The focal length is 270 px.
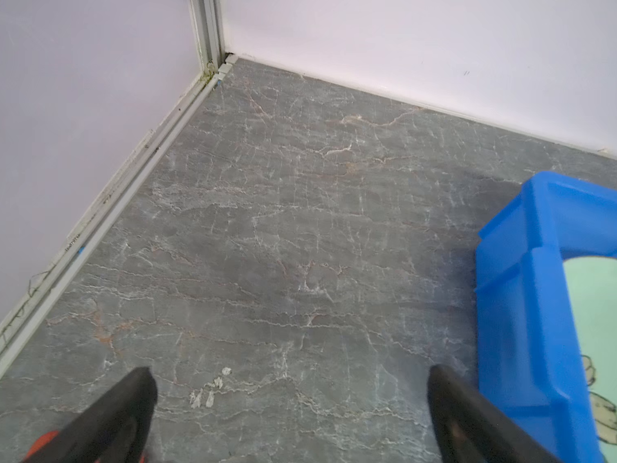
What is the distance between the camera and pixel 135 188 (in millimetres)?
296

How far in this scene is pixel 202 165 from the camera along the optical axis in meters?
0.325

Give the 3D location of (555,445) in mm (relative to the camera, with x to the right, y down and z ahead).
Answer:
(128, 104, 158)

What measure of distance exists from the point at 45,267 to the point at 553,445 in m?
0.435

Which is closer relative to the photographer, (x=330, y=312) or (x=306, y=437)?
(x=306, y=437)

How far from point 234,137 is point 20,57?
20.6 cm

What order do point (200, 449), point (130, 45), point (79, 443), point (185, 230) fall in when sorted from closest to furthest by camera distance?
point (79, 443) → point (200, 449) → point (185, 230) → point (130, 45)

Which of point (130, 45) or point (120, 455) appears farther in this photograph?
point (130, 45)

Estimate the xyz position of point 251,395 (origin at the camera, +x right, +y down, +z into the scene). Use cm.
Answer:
(-4.6, 12.2, 22.0)

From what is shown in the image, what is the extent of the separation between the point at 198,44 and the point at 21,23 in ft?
0.871

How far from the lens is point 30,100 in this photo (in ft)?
0.730

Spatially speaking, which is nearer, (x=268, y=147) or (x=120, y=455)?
(x=120, y=455)

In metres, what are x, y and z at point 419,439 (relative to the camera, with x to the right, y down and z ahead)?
(0.084, 0.149, 0.224)

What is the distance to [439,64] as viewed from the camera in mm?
419

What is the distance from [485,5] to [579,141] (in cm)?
24.8

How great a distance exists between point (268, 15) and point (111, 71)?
246 millimetres

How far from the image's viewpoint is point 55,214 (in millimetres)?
275

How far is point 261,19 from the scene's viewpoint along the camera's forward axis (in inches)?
16.60

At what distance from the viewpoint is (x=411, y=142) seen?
0.393 meters

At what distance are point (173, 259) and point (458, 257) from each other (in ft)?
0.974

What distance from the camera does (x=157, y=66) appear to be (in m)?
0.363

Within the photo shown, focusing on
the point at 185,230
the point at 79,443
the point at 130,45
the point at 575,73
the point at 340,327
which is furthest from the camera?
the point at 575,73

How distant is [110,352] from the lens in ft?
0.716
